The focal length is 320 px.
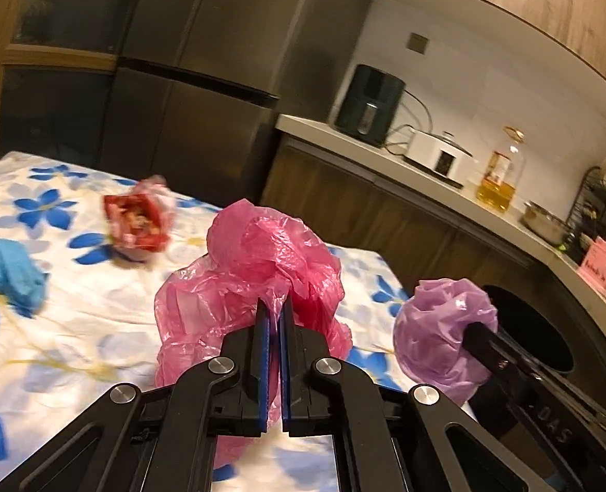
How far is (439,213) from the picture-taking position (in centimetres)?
87.9

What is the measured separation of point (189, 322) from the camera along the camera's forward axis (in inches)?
4.81

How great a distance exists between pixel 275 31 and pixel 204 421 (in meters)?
0.921

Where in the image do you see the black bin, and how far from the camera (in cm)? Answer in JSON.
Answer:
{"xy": [531, 332], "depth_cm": 46.5}

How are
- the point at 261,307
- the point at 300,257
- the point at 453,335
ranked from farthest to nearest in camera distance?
1. the point at 453,335
2. the point at 300,257
3. the point at 261,307

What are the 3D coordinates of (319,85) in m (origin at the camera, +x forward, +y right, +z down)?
(1.095, 0.071, -0.611)

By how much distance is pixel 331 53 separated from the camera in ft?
3.449

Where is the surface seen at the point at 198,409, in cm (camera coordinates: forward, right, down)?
(6.3, -2.3, 3.8)

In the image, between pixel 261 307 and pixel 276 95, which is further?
pixel 276 95

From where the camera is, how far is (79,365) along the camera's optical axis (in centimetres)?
17.5

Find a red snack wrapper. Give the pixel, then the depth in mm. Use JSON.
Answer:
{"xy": [136, 221], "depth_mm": 294}

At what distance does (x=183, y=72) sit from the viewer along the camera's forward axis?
0.852m

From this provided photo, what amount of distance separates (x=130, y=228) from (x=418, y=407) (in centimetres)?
30.3

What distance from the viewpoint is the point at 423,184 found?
85.4cm

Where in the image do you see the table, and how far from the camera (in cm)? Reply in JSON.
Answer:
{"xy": [35, 353], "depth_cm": 15.5}

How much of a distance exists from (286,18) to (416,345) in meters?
0.869

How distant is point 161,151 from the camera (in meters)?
0.965

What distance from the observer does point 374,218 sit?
37.29 inches

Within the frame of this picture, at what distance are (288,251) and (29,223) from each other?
33.1 cm

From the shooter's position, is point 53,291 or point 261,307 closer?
point 261,307

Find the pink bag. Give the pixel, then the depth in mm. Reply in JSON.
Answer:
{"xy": [268, 255], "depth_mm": 126}
